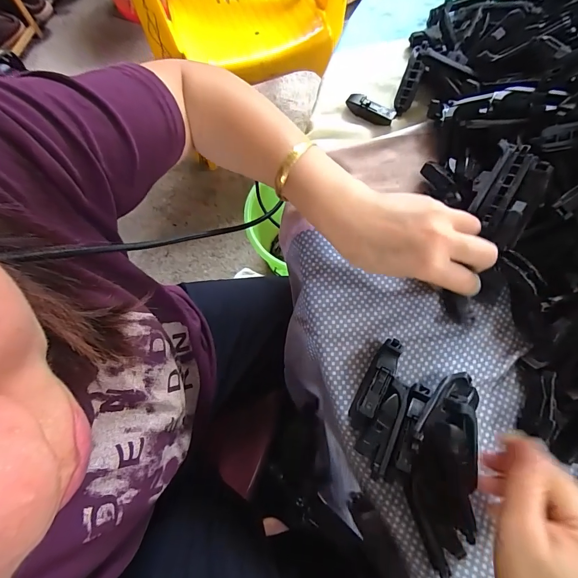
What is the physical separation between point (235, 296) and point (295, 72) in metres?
0.837

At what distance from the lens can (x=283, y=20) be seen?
101.7 centimetres

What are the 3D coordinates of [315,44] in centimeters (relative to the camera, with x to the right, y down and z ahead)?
(7.9, -72.1, 100.7)

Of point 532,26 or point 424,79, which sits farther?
point 424,79

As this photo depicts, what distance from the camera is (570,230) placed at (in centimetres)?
27.2

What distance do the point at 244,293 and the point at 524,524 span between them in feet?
1.540

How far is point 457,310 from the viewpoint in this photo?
29.7cm

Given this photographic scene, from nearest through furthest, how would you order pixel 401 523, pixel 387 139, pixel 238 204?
pixel 401 523, pixel 387 139, pixel 238 204

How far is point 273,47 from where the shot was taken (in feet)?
3.282

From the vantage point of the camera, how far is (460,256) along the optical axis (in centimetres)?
24.3

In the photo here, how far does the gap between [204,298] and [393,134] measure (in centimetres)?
38.4

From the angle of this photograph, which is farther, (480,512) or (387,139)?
(387,139)

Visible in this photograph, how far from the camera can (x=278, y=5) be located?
104.6 centimetres

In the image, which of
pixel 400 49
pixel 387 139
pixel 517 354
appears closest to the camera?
pixel 517 354

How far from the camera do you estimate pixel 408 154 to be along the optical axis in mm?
340

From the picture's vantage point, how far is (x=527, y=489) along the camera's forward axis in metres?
0.194

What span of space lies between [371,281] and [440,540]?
19.9cm

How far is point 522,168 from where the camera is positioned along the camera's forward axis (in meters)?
0.276

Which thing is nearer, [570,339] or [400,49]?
[570,339]

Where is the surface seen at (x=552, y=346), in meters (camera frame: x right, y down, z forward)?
(0.212, 0.046, 0.274)

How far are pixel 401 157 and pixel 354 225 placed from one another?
0.134m

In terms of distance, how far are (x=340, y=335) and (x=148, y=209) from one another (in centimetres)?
115.4

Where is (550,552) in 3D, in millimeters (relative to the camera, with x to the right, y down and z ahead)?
(136, 137, 177)
